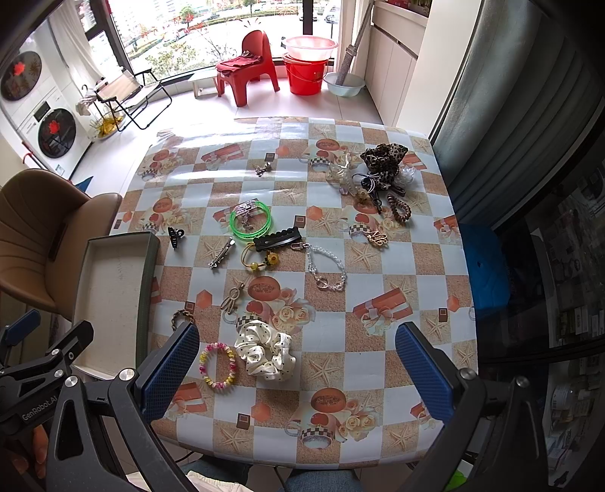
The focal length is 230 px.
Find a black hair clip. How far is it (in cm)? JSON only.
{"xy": [286, 236], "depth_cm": 40.0}
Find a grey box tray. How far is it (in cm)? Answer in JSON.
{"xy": [118, 267], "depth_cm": 38.3}
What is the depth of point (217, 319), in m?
0.35
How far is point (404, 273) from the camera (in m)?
0.38
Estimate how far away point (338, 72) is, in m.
1.36
